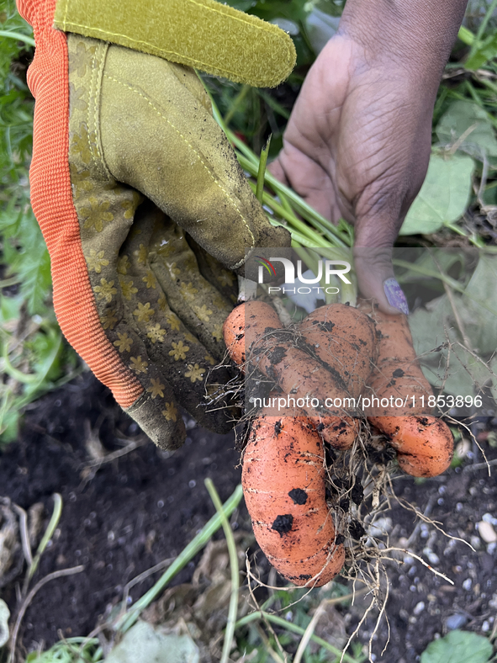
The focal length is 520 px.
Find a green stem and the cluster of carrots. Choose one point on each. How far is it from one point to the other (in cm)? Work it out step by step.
Green stem: pixel (180, 561), depth ≈ 30.1 cm
Cluster of carrots: pixel (304, 432), depth ≈ 21.9 cm
Offset across the image ≈ 11.0 cm
Depth offset = 30.1 − 21.9 = 8.2 cm
Total distance = √(offset across the image² + depth offset²) = √(11.0² + 8.2²) = 13.7 cm
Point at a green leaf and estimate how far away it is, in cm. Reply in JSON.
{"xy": [441, 195], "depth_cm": 31.2}
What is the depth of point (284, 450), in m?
0.216
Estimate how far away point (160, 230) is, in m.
0.257
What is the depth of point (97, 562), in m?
0.317
